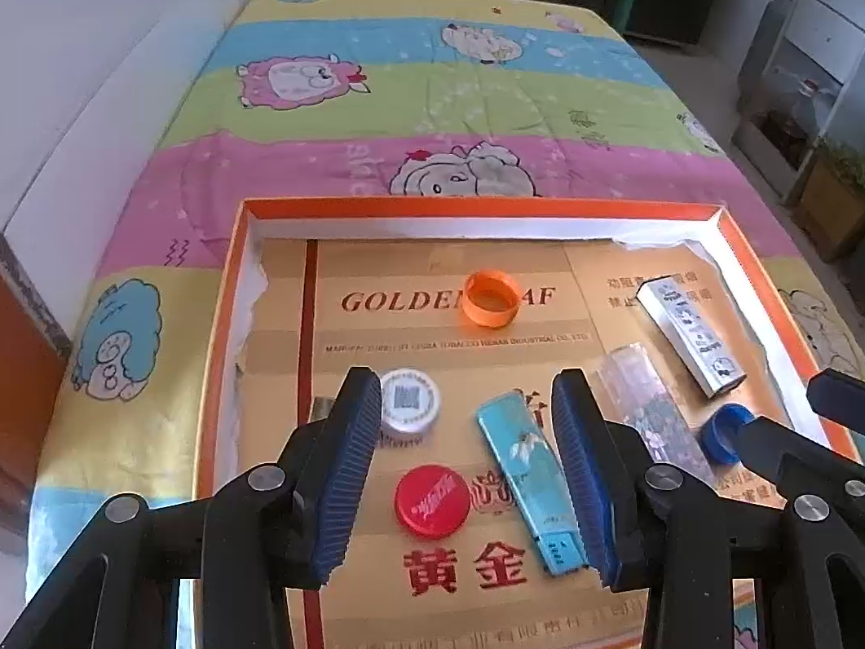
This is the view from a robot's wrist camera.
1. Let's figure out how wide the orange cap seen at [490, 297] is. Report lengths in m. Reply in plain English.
Approximately 0.030 m.
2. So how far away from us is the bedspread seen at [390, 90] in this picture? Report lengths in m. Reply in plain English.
Its depth is about 0.410 m.
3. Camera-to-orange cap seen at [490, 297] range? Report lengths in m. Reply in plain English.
0.265 m, roughly.
